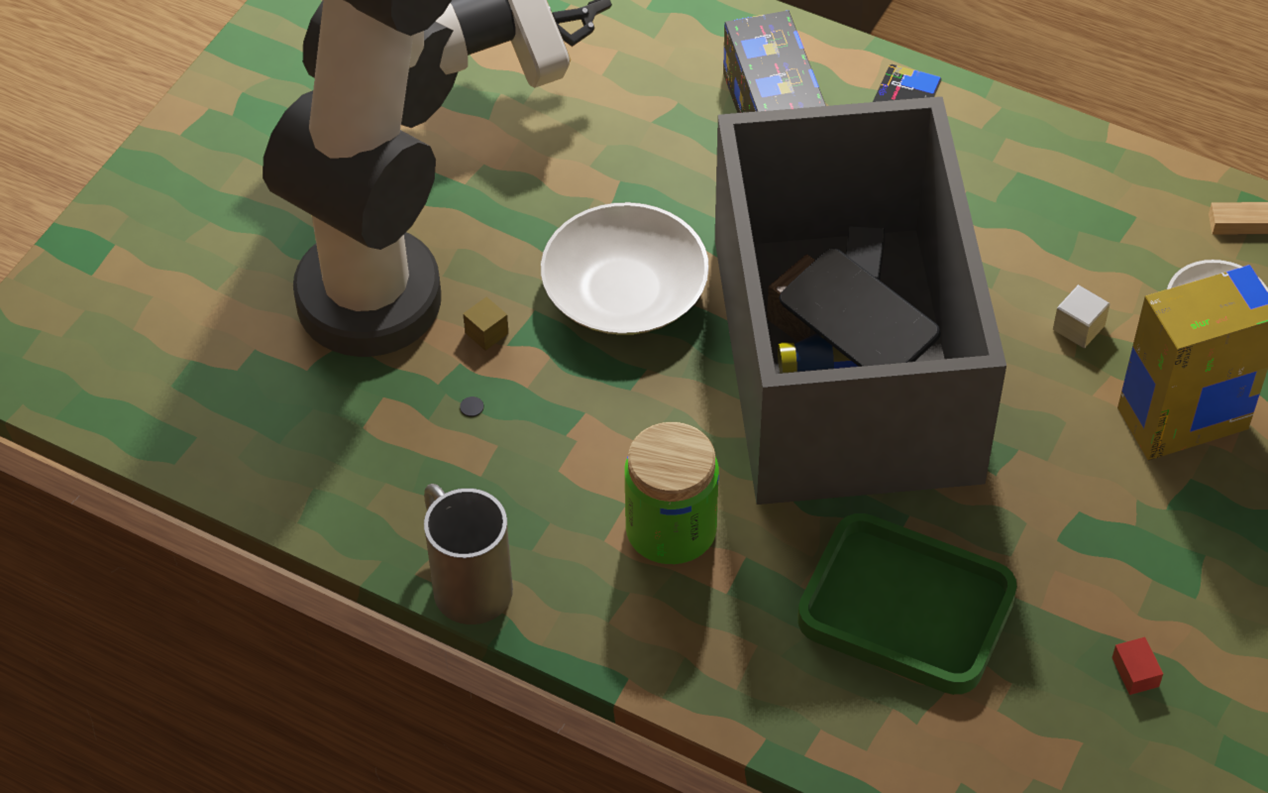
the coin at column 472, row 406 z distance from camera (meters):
2.24
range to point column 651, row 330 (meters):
2.26
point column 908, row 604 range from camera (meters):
2.11
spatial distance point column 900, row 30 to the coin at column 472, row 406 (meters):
1.59
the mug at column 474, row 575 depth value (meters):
2.05
